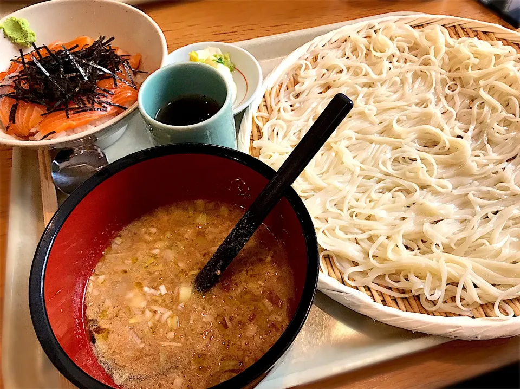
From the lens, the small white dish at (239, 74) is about 47.2 centimetres away.
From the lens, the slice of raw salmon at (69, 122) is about 38.4 centimetres away.
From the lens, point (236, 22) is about 53.8 centimetres away.
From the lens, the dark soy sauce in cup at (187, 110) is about 38.1 centimetres away.
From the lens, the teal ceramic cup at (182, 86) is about 38.1 centimetres away.
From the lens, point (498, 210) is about 38.1 centimetres away.
